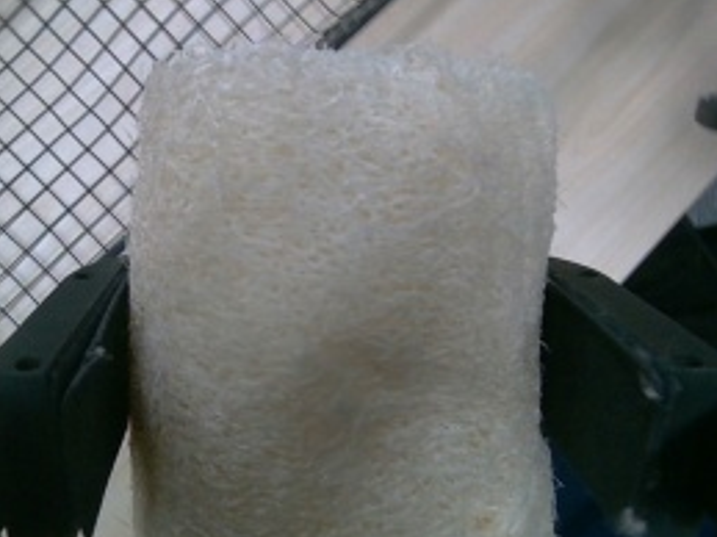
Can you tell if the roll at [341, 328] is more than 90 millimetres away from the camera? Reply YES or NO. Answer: NO.
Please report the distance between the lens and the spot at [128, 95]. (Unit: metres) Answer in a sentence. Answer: The distance between the lens and the spot at [128, 95] is 0.262 metres.
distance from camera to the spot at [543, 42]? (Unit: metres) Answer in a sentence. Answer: The spot at [543, 42] sits 0.333 metres from the camera.
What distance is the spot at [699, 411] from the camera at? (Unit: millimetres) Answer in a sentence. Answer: The range from the camera to the spot at [699, 411] is 72 millimetres.
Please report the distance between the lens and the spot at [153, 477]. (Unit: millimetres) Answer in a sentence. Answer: The spot at [153, 477] sits 77 millimetres from the camera.
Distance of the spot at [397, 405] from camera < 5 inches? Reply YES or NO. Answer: YES.
